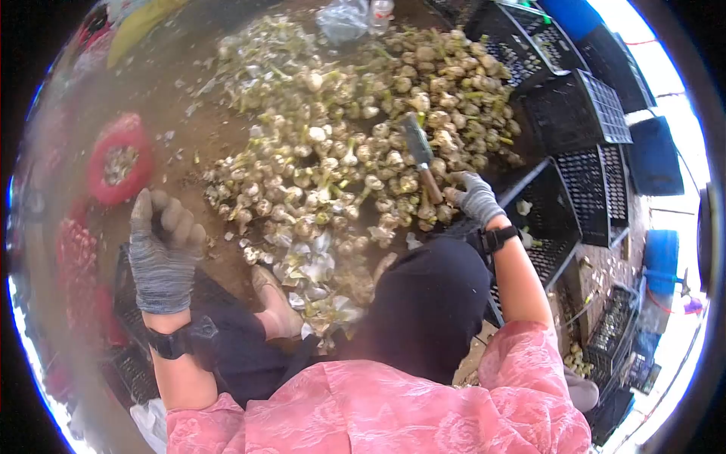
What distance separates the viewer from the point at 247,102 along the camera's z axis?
546mm

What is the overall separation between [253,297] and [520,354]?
0.653 metres

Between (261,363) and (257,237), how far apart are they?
1.211 ft

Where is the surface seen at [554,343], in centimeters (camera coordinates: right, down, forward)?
(28.0, 15.0, 22.4)

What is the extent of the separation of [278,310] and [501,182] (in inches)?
30.58

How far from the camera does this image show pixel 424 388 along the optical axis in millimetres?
223

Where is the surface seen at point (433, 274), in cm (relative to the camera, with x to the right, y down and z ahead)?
(9.1, 4.5, 28.5)

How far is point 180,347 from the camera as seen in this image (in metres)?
0.176

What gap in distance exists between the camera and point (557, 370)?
6.75 inches

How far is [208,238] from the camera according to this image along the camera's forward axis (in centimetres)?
58.7

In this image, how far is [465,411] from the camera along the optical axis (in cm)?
17.8

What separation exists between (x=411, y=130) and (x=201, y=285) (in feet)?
2.338

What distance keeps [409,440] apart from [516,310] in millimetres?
244

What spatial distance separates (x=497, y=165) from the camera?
65.8cm

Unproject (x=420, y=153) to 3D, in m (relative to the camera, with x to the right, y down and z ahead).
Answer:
(0.148, -0.214, 0.541)

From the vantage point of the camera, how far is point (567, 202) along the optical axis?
0.502 metres

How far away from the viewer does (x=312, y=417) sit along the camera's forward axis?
19.3 centimetres
